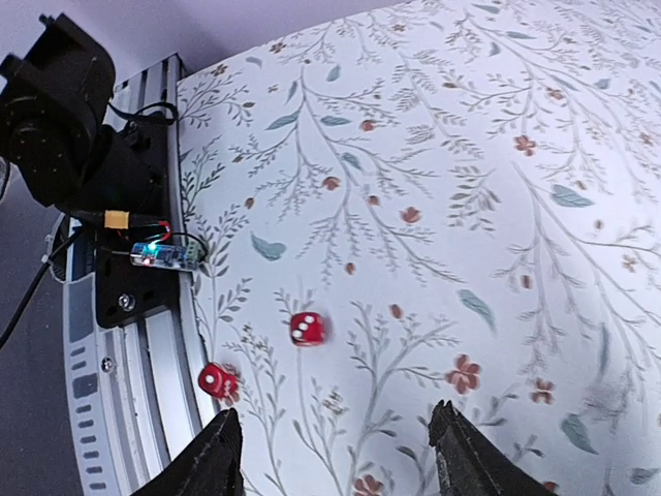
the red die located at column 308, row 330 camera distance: 17.6 cm
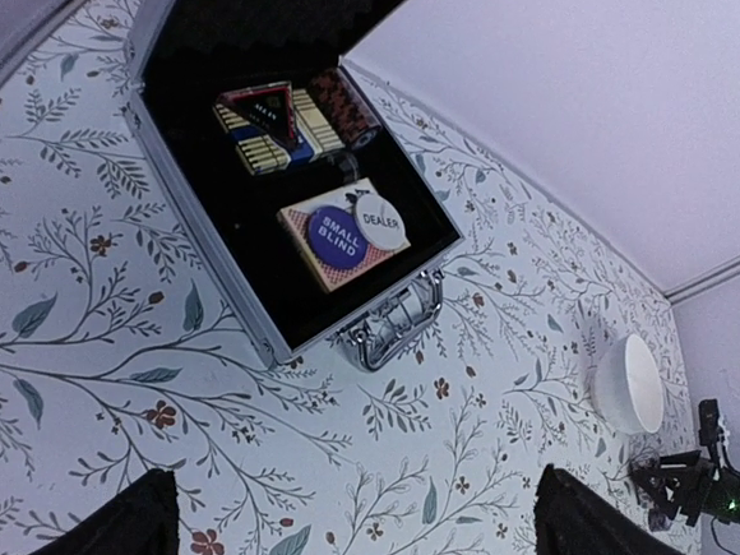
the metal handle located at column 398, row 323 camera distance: 33.2 cm
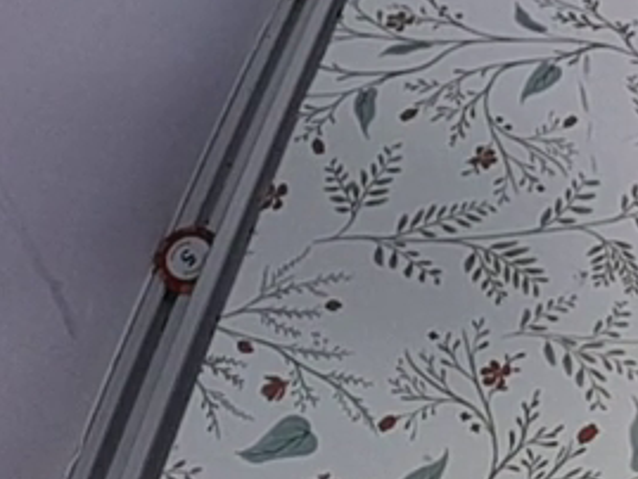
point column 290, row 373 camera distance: 35.7 cm
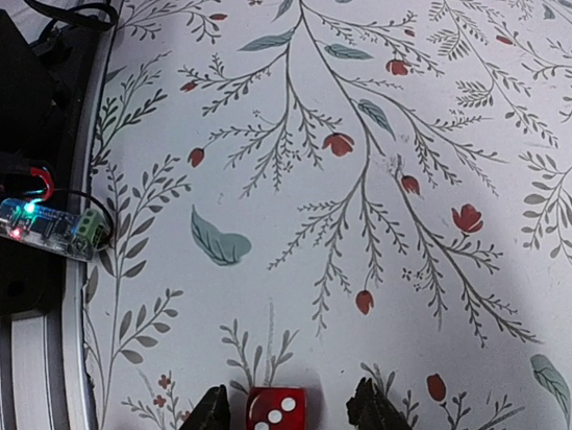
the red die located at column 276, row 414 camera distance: 8.3 cm
